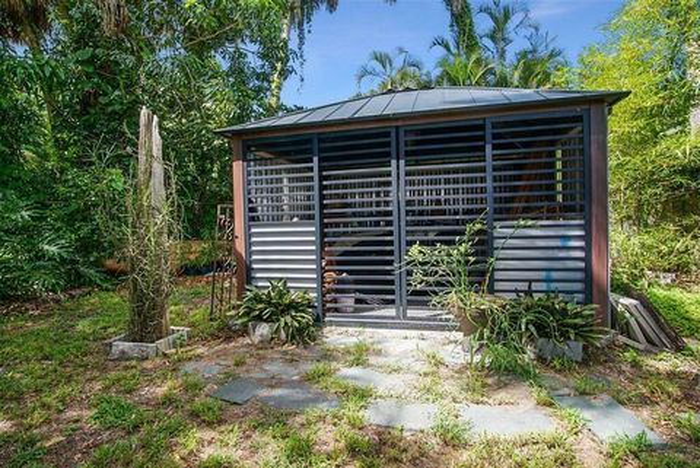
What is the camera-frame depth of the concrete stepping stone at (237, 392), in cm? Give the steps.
Edges: (214, 390), (260, 390)
True size parallel to the image plane: about 31.8 cm
Apparent size = 260 - 214 = 46 px
Focal length: about 430 px
Distance from the camera = focal length * true size / apparent size = 430 * 31.8 / 46 = 297.3 cm
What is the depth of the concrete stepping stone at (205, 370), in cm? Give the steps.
Edges: (185, 364), (220, 372)
True size parallel to the image plane: about 28.7 cm
Apparent size = sqrt((220 - 185)^2 + (372 - 364)^2) = 36 px
Distance from the camera = focal length * true size / apparent size = 430 * 28.7 / 36 = 342.8 cm
